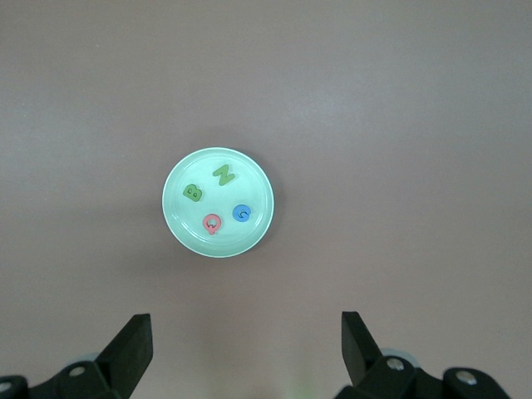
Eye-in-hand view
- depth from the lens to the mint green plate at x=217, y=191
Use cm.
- 58.7 cm
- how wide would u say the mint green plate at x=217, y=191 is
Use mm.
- 197 mm
